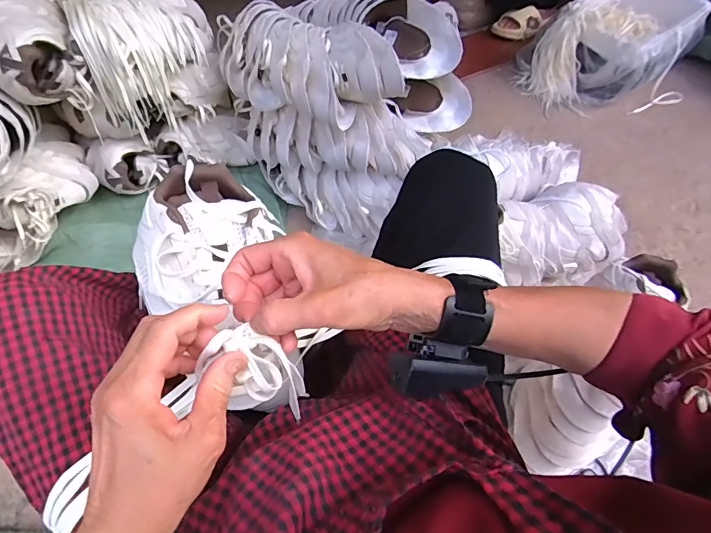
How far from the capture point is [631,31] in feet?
3.90

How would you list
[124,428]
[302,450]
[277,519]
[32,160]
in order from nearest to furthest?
[124,428], [277,519], [302,450], [32,160]

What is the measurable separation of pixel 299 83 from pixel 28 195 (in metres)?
0.54

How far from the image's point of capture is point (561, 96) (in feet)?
4.02

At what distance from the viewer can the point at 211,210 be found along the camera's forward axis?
0.40 m

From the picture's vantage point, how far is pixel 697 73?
1316 mm

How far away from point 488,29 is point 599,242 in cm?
88.6

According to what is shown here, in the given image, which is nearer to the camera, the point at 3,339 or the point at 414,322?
the point at 414,322

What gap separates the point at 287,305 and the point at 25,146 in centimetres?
77.4

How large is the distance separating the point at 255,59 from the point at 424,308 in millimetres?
701

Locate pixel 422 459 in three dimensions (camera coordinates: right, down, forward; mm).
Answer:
(44, 129, 296)

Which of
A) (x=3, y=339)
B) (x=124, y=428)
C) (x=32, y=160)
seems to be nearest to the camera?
(x=124, y=428)

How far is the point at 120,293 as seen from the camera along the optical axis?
0.49 m

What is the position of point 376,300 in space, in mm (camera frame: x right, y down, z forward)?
(13, 22, 285)

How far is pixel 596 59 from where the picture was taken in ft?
3.84

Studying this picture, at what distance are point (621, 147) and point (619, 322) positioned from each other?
44.08 inches

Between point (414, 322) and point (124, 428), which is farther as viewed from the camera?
point (414, 322)

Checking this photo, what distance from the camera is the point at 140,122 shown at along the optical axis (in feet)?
2.74

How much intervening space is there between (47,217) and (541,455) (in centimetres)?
98.5

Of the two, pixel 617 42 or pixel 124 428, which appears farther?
pixel 617 42

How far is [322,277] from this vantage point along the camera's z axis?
289 mm

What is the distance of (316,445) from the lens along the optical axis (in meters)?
0.31

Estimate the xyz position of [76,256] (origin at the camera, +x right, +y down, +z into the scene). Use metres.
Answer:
(-0.625, -0.023, 0.922)
